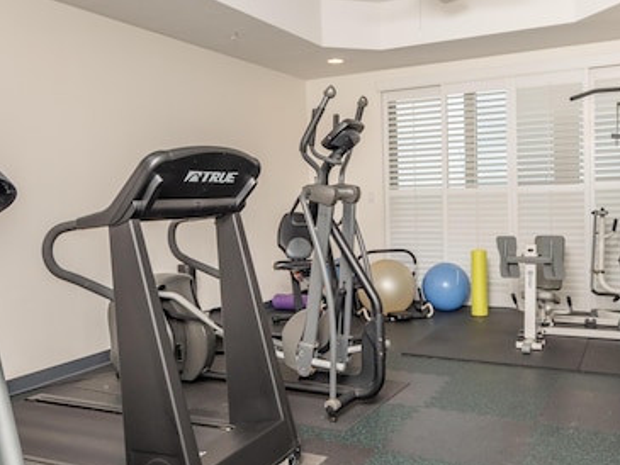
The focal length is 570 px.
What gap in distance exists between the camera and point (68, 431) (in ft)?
9.41

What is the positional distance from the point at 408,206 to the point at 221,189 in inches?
169

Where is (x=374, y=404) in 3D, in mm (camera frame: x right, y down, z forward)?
(389, 1022, 3337)

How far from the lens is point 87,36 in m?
4.40

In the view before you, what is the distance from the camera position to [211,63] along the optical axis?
5499mm

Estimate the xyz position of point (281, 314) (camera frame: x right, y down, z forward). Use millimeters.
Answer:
(-265, 811, 5657)

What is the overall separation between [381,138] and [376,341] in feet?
12.1

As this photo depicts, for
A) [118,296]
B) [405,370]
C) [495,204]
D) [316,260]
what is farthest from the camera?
[495,204]

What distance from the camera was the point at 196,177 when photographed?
220cm

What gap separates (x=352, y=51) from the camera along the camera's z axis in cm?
556

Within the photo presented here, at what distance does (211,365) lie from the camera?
4.02 meters

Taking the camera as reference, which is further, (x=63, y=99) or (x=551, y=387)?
(x=63, y=99)

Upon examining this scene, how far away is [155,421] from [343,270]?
1685 millimetres

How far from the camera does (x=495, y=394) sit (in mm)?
3372

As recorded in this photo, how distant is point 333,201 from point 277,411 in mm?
1182

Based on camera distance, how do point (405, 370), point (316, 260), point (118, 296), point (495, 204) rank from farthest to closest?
point (495, 204) → point (405, 370) → point (316, 260) → point (118, 296)

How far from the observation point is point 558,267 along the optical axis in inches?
169

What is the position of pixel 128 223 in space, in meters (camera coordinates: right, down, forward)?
(-0.63, -0.03, 2.11)

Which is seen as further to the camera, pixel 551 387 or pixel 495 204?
pixel 495 204

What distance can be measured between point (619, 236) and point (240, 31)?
395 cm

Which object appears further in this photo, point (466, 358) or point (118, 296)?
point (466, 358)

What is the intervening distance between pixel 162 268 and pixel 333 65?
9.34 feet

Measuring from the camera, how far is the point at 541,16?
4667 millimetres
